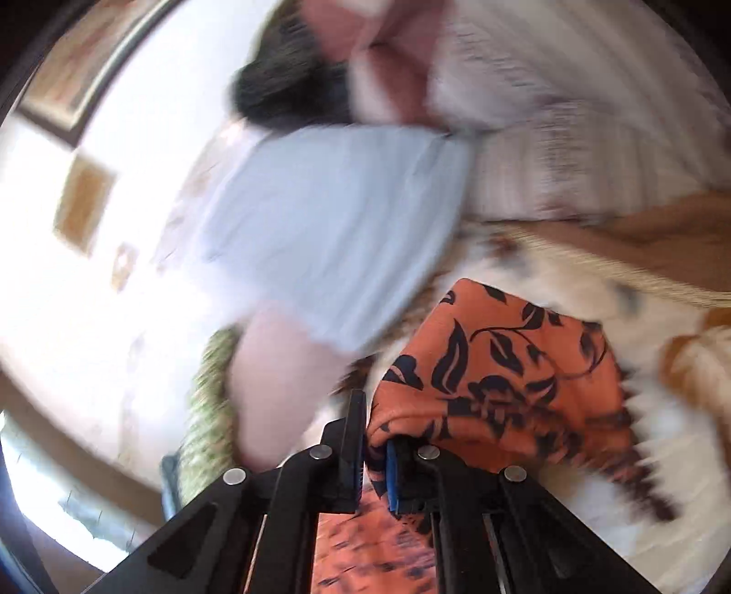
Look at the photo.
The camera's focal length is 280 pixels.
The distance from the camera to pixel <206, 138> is 58.0 centimetres.
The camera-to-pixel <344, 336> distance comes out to 38.2 centimetres.
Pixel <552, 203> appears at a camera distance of 24.1 centimetres.
